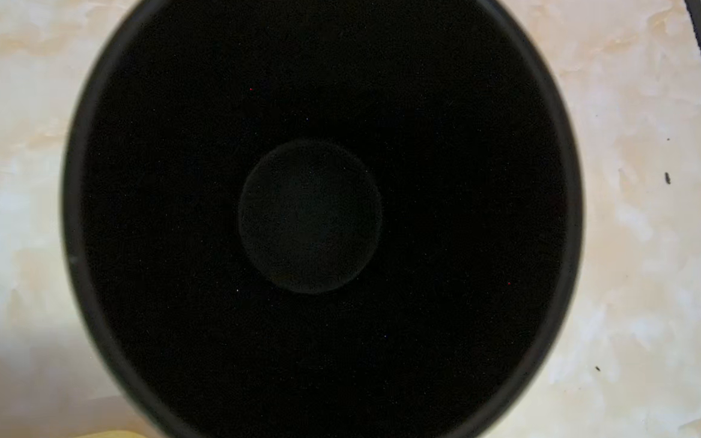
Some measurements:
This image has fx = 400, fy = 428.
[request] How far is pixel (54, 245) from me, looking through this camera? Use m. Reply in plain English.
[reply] From the viewpoint of this photo, pixel (54, 245) is 0.214 meters away.
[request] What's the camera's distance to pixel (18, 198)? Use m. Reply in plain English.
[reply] Seen from the camera, pixel (18, 198) lies at a depth of 0.214 meters.
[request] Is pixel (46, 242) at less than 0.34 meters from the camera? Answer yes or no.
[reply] Yes
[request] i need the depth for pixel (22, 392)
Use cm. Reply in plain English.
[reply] In camera coordinates, pixel (22, 392) has a depth of 20.6 centimeters.
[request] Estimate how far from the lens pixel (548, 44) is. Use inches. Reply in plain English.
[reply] Pixel (548, 44) appears at a camera distance of 10.0 inches.
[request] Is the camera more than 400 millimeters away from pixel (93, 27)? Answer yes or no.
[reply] No
